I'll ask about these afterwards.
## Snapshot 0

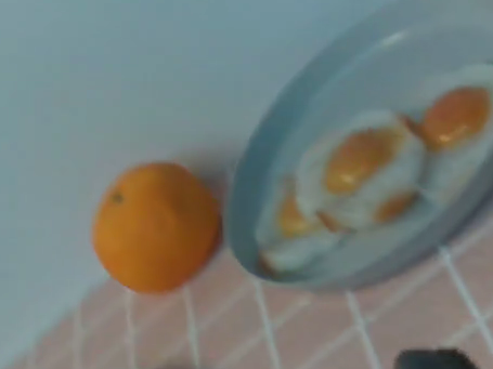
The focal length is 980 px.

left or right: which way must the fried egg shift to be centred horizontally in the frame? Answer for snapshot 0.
Left.
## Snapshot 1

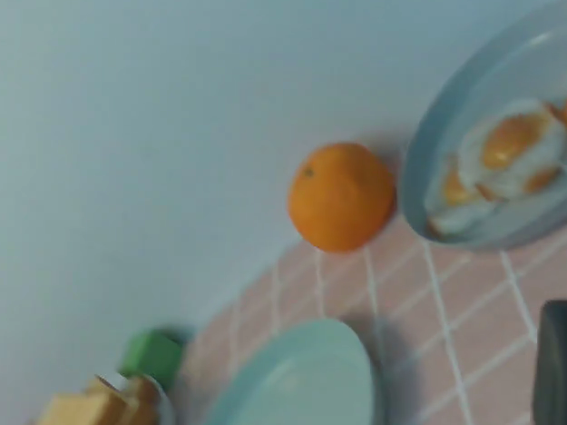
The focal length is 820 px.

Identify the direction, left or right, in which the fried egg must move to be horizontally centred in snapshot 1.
Left.
